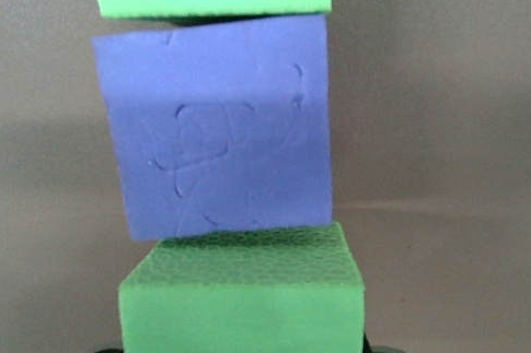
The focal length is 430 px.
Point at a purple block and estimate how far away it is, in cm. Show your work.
Pixel: (217, 106)
Opposite edges: (112, 137), (327, 118)
Apparent size = √((327 − 112)² + (137 − 118)²) = 216 px
Real size ≈ 5.6 cm
Distance = focal length × real size ÷ apparent size = 430 × 5.6 ÷ 216 = 11.1 cm
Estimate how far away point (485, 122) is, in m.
0.17
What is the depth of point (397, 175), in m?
0.18
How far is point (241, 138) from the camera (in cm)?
11.1
